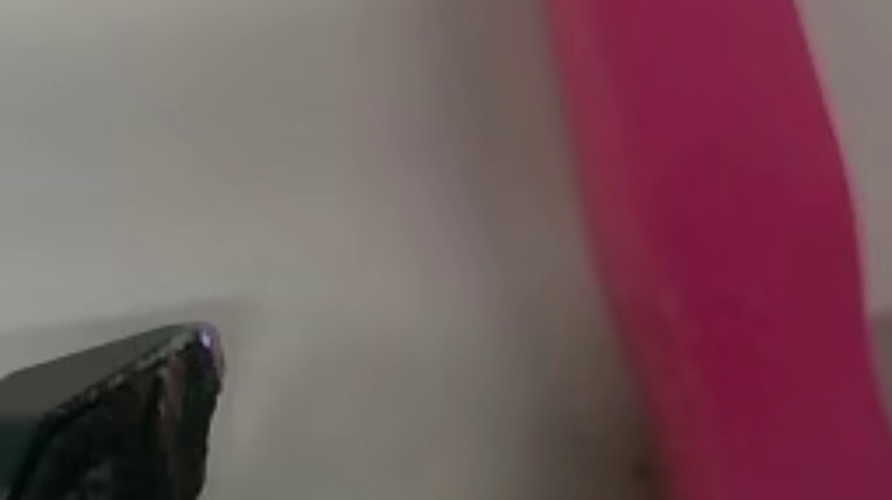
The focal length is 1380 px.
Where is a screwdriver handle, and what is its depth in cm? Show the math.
Pixel: (722, 298)
Edges: (581, 200), (839, 138)
Size in the image = √((839 - 581)² + (200 - 138)²) = 265 px
Physical size ≈ 2.0 cm
Distance from the camera = focal length × physical size / size in the image = 1380 × 2.0 / 265 = 10.4 cm
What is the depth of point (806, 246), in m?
0.102
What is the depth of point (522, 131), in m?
0.120
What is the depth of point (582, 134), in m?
0.110
